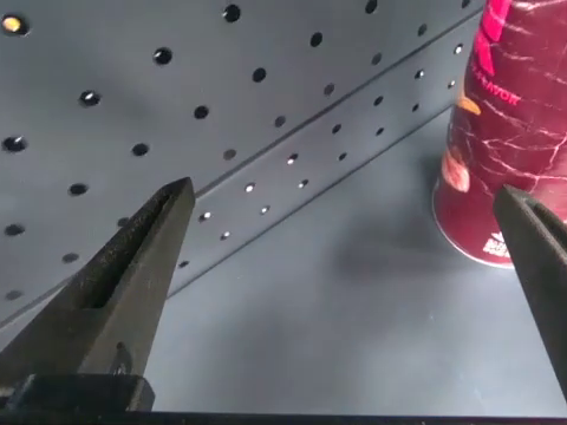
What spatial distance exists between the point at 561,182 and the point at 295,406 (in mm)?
145

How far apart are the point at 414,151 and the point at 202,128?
12.3 cm

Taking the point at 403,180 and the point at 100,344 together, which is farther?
the point at 403,180

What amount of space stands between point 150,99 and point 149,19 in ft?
0.090

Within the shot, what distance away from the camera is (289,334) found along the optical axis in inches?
7.54

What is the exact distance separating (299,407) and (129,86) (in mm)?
150

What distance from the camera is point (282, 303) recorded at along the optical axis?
19.9cm

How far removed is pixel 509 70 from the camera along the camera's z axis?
11.5cm

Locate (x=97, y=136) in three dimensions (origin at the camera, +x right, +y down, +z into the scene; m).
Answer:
(-0.065, -0.027, 0.141)

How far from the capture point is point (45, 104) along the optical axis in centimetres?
12.5

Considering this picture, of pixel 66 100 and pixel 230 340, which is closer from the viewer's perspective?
pixel 66 100

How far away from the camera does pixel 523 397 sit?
0.507ft

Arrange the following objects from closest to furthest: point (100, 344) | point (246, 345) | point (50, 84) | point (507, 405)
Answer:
1. point (100, 344)
2. point (50, 84)
3. point (507, 405)
4. point (246, 345)

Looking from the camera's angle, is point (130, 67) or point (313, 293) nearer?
point (130, 67)

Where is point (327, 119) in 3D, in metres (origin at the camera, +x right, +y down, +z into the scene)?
(0.022, -0.045, 0.187)

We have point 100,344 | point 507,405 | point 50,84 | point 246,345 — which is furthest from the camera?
point 246,345

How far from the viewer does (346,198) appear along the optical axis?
216 mm

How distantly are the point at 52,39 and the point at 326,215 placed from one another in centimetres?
14.4

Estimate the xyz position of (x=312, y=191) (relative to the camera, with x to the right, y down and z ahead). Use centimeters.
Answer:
(1.7, -1.2, 22.0)

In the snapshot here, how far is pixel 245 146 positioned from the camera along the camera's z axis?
0.585 ft

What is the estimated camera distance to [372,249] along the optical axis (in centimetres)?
20.0

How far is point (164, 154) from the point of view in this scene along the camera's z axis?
16.0 cm

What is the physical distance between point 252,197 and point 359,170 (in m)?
0.064
